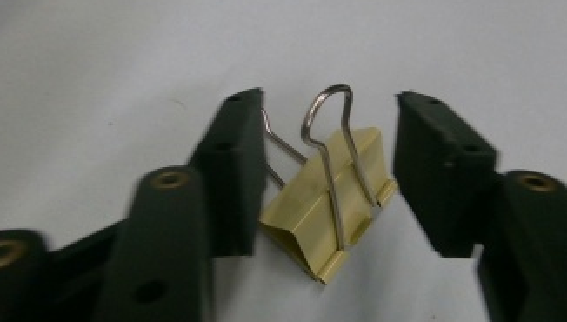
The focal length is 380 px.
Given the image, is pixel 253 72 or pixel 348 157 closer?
pixel 348 157

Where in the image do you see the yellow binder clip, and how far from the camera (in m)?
(329, 202), 0.103 m

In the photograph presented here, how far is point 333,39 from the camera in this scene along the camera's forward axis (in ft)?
0.469

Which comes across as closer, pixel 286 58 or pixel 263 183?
pixel 263 183

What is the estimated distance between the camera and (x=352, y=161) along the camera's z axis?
0.347ft

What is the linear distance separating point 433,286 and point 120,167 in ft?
0.350

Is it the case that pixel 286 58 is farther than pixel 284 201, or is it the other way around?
pixel 286 58

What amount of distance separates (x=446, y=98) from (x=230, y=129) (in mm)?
107

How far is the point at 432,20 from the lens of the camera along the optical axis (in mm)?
162

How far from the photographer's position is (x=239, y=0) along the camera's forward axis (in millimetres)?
136

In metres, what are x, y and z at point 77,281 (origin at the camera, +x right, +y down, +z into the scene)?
(-0.033, 0.019, 0.063)

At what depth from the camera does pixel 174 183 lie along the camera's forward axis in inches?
2.87

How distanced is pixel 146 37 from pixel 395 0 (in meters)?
0.103

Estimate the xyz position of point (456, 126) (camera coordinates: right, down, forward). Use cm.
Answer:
(3.8, -0.8, 8.0)

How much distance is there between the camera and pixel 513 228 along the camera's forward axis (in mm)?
63

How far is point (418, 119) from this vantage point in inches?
3.39

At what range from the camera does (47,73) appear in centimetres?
11.1

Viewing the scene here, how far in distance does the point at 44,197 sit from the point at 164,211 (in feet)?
0.182
